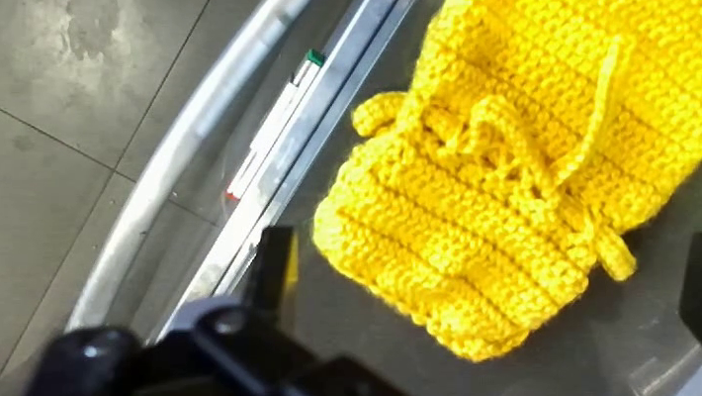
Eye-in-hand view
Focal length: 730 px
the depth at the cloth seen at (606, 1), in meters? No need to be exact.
0.34

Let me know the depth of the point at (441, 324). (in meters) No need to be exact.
0.40

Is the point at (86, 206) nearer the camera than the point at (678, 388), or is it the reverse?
point at (678, 388)

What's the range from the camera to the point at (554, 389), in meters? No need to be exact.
0.45

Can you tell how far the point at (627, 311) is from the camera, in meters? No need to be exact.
0.44

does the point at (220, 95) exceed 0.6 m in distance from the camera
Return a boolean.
false

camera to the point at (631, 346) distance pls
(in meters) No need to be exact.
0.44

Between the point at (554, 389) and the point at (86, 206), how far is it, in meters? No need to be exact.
1.05

